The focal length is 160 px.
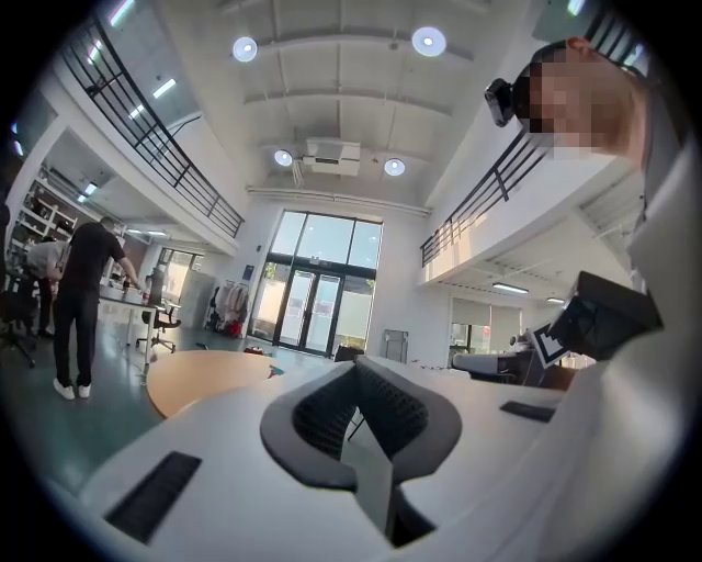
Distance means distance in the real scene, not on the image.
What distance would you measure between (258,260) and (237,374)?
14.055 ft

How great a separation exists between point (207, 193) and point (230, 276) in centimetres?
228.3

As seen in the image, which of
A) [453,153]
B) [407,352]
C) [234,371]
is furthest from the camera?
[407,352]

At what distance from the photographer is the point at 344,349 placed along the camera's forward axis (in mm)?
3620

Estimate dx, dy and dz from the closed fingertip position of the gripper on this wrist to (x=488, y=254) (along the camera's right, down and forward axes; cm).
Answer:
(189.4, -40.9, 183.5)

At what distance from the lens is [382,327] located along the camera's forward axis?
13.122 ft

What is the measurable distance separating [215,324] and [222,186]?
144.01 inches

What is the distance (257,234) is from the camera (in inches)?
176.67

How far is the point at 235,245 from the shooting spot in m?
4.149

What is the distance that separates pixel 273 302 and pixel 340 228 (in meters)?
2.917

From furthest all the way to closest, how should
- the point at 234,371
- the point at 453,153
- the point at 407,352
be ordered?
the point at 407,352
the point at 453,153
the point at 234,371

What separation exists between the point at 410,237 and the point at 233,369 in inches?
190.59

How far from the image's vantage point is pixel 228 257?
4.256 metres

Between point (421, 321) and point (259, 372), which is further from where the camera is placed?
point (421, 321)

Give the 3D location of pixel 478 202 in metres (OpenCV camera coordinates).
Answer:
(2.134, -1.311, 2.283)

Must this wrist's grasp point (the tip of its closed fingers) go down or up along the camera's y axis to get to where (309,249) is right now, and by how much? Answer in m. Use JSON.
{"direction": "up", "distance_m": 0.929}

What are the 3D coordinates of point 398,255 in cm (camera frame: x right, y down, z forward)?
(125.8, -67.2, 448.6)

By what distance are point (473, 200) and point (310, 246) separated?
4164mm

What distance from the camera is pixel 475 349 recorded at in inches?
161.73

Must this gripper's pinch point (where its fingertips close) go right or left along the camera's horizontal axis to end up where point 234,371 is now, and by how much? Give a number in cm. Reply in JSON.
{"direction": "left", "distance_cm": 64.7}

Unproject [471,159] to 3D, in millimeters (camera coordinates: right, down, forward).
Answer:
(2352, -2396, 2472)

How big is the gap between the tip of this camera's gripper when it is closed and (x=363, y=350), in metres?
4.096

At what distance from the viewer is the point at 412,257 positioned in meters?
4.470

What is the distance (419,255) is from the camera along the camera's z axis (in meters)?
4.485

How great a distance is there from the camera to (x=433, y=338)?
3931 mm

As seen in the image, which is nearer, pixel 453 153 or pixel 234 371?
pixel 234 371

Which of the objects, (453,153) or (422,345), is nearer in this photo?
(453,153)
